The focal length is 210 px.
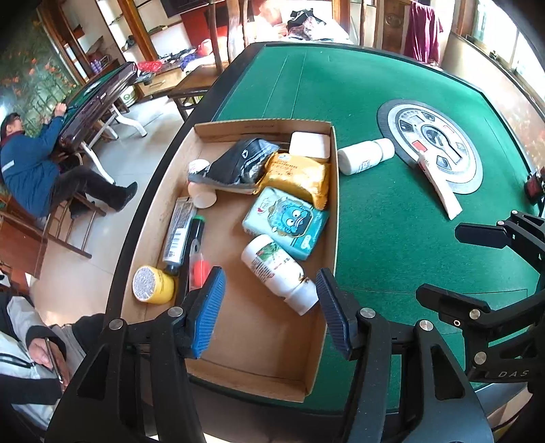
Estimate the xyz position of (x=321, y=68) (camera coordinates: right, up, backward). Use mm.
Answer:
(124, 385, -391)

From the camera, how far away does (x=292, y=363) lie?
16.4cm

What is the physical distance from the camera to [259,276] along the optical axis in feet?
0.599

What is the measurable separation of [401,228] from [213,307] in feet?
0.702

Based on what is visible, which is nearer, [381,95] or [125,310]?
[125,310]

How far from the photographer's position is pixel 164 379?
0.044m

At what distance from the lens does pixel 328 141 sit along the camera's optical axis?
240 millimetres

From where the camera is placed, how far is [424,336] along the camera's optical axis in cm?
5.9

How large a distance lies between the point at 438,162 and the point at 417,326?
11.40 inches

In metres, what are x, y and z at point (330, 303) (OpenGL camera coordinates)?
(0.028, -0.035, -0.089)

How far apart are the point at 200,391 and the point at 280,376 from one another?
0.279 ft

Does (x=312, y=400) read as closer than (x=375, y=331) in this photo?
No

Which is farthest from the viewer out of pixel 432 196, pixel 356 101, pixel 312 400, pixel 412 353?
pixel 356 101

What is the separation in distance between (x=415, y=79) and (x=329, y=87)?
11.01 inches

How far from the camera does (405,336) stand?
2.56 inches

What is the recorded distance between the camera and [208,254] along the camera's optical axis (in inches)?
8.79

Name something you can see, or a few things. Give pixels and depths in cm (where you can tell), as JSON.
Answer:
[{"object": "white bottle", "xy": [278, 269], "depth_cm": 17.6}, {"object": "teal pack", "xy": [290, 222], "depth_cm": 20.3}, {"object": "yellow tin", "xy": [152, 285], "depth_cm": 18.1}, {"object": "white tube", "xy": [439, 191], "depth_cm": 20.3}, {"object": "yellow pack", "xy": [300, 177], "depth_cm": 21.4}, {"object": "phone", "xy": [50, 354]}]

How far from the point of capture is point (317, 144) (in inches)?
9.42
